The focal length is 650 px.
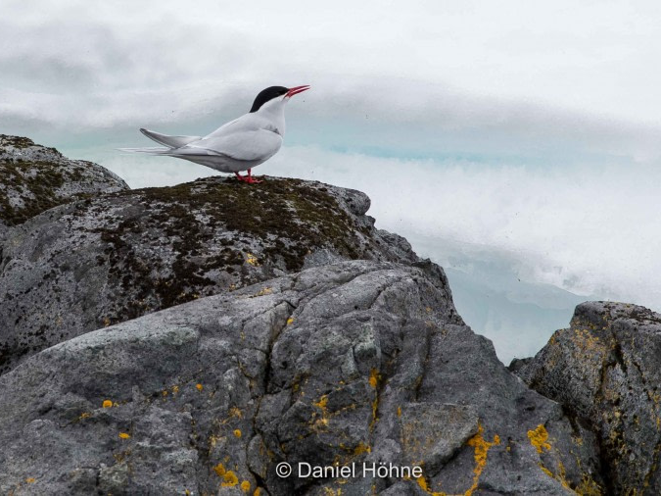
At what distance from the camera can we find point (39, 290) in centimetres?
1224

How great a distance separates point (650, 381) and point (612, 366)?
577 mm

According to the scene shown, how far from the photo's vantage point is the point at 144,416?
297 inches

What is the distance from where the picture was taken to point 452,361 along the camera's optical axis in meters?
8.32

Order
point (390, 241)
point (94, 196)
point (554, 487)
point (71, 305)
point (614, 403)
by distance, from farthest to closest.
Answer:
point (390, 241) → point (94, 196) → point (71, 305) → point (614, 403) → point (554, 487)

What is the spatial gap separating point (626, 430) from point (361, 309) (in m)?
3.78

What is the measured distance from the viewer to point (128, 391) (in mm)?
7737

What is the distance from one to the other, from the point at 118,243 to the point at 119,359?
5.04 metres

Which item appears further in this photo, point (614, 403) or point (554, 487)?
point (614, 403)

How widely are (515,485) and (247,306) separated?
13.4 feet

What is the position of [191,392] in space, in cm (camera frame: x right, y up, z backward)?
(-165, -172, -780)

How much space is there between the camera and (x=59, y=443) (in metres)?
7.27

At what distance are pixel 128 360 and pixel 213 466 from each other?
1675 millimetres

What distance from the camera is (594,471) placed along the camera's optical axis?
8.18 m

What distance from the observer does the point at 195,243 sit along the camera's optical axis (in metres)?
12.5

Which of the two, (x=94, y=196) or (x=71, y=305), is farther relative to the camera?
(x=94, y=196)

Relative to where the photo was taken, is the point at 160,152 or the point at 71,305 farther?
the point at 160,152

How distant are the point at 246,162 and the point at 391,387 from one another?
909cm

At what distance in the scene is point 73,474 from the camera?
6.98 meters

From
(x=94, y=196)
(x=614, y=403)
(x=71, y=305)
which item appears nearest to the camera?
(x=614, y=403)

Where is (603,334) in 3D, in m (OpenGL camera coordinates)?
(3.97, -1.26, -9.37)

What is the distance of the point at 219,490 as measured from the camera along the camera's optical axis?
7.23 m

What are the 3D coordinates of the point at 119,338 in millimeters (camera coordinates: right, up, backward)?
(-2602, -1121, -8143)
